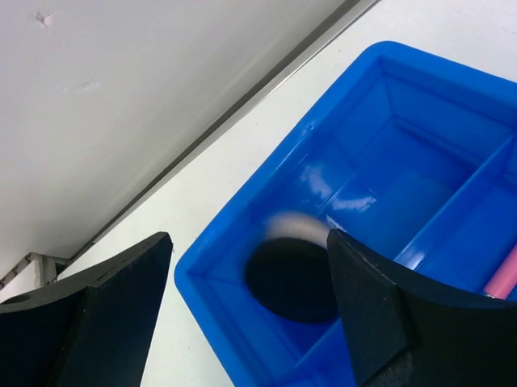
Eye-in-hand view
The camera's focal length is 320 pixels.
How far past the fingertips, in the pointing direction, is the blue tray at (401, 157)? Reply in plain English. Something like 94 millimeters.
In image terms, is the blue tray left of the end effector? No.
